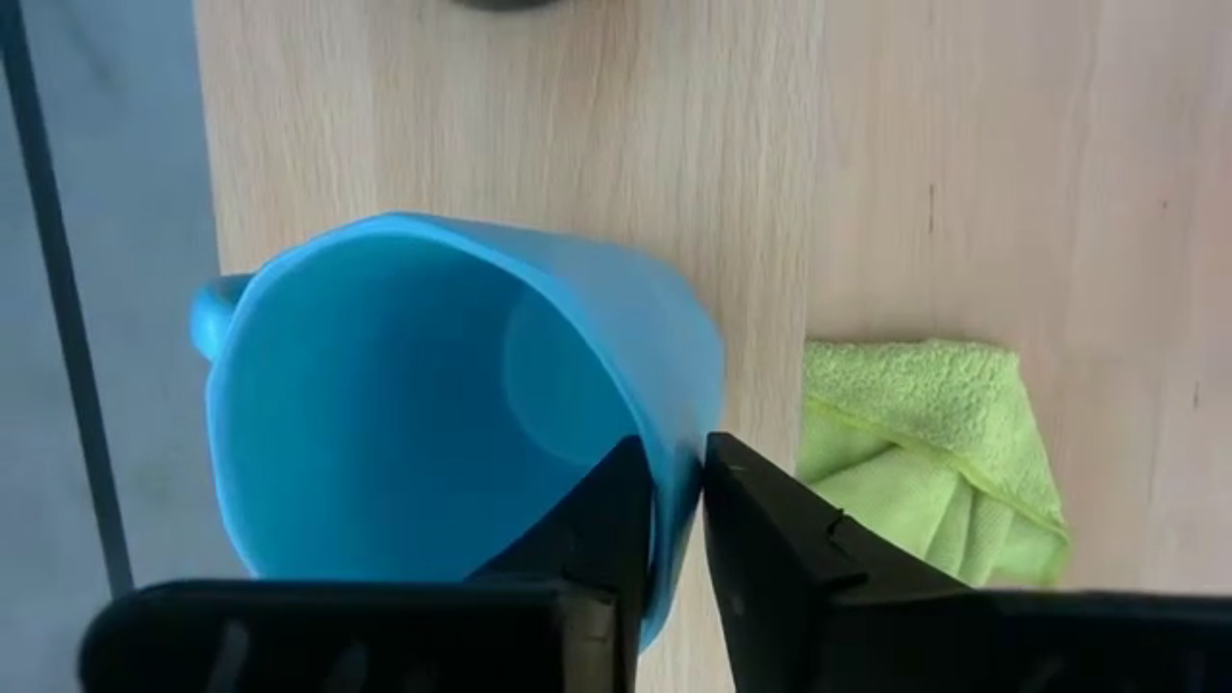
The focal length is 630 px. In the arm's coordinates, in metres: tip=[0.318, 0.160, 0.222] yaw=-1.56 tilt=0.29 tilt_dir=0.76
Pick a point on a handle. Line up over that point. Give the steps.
Handle: pixel (216, 301)
Going straight down, the gripper lands at: (679, 461)
Error right in the picture ~ -0.087 m
Error up in the picture ~ 0.028 m
Picture right, in the arm's axes = (cos(yaw), sin(yaw)) = (cos(-1.56), sin(-1.56)) = (0.011, -1.000)
Picture up, in the arm's axes = (-sin(yaw), cos(yaw)) = (1.000, 0.011)
Move = error right * picture right + error up * picture up = -0.087 * (0.011, -1.000) + 0.028 * (1.000, 0.011) = (0.027, 0.087) m
New position = tip + move = (0.318, 0.160) + (0.027, 0.087) = (0.345, 0.247) m
Length of the move = sqrt(0.027**2 + 0.087**2) = 0.091 m
Lined up before moving (within 0.02 m)? 0.091 >= 0.02, so no
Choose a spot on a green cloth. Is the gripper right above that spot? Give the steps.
Green cloth: pixel (921, 445)
Going straight down, the gripper lands at: (679, 461)
Error right in the picture ~ 0.093 m
Error up in the picture ~ -0.050 m, ignoring height (the point only appears above the landing spot because of the viewpoint)
Picture right, in the arm's axes = (cos(yaw), sin(yaw)) = (cos(-1.56), sin(-1.56)) = (0.011, -1.000)
Picture up, in the arm's axes = (-sin(yaw), cos(yaw)) = (1.000, 0.011)
Move = error right * picture right + error up * picture up = 0.093 * (0.011, -1.000) + (-0.050) * (1.000, 0.011) = (-0.049, -0.094) m
New position = tip + move = (0.318, 0.160) + (-0.049, -0.094) = (0.269, 0.066) m
Length of the move = sqrt((-0.049)**2 + (-0.094)**2) = 0.106 m
Lined up (within 0.02 m)? 0.106 >= 0.02, so no
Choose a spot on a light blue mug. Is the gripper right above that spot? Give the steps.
Light blue mug: pixel (447, 353)
Going straight down, the gripper lands at: (679, 461)
Error right in the picture ~ -0.062 m
Error up in the picture ~ 0.013 m
Picture right, in the arm's axes = (cos(yaw), sin(yaw)) = (cos(-1.56), sin(-1.56)) = (0.011, -1.000)
Picture up, in the arm's axes = (-sin(yaw), cos(yaw)) = (1.000, 0.011)
Move = error right * picture right + error up * picture up = -0.062 * (0.011, -1.000) + 0.013 * (1.000, 0.011) = (0.012, 0.062) m
New position = tip + move = (0.318, 0.160) + (0.012, 0.062) = (0.330, 0.222) m
Length of the move = sqrt(0.012**2 + 0.062**2) = 0.063 m
Lined up (within 0.02 m)? 0.063 >= 0.02, so no
